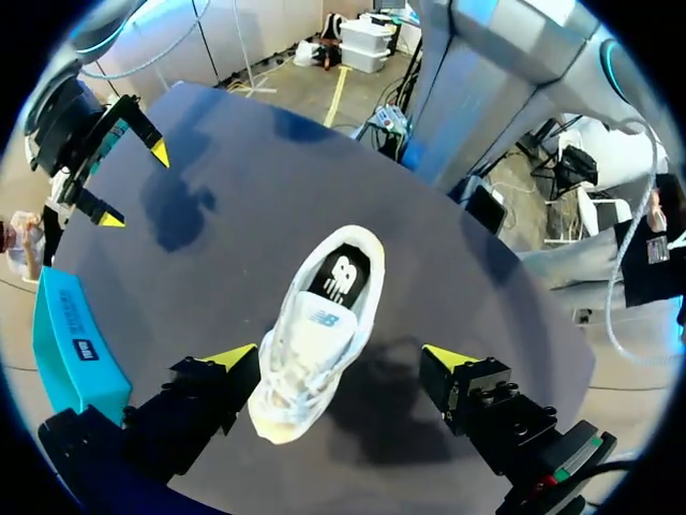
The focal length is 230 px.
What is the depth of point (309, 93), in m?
1.439
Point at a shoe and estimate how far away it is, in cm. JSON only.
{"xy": [319, 333], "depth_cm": 20.6}
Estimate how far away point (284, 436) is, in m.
0.205
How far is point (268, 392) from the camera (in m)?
0.204
